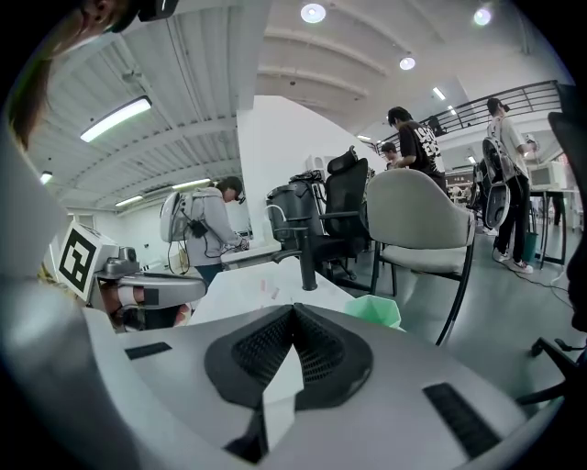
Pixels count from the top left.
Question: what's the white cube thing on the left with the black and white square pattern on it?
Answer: a fiducial marker cube

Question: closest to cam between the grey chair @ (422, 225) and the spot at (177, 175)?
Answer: the grey chair @ (422, 225)

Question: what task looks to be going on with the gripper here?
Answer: The gripper seems to be holding a thin white piece, maybe to move or sort it.

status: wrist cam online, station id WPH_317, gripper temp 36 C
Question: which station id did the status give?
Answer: The station id is WPH_317.

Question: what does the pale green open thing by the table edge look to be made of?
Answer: thin plastic

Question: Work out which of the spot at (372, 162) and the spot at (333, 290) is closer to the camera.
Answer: the spot at (333, 290)

